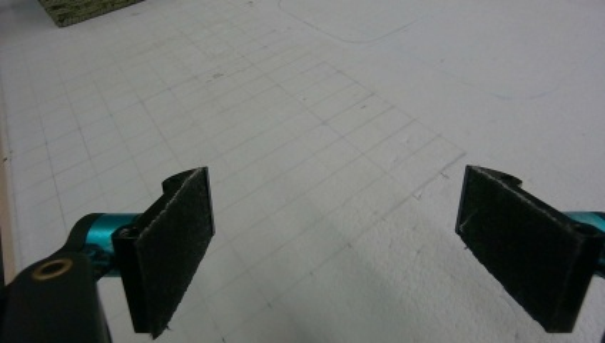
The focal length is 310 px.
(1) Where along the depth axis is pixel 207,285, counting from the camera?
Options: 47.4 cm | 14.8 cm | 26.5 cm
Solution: 14.8 cm
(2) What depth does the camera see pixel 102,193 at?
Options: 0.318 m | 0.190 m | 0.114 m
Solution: 0.190 m
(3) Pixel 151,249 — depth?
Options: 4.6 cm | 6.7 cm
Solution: 6.7 cm
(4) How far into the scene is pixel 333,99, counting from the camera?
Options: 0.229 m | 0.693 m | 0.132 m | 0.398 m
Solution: 0.229 m
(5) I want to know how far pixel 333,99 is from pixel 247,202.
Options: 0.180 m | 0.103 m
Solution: 0.103 m
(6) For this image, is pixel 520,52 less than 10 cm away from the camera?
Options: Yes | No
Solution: No
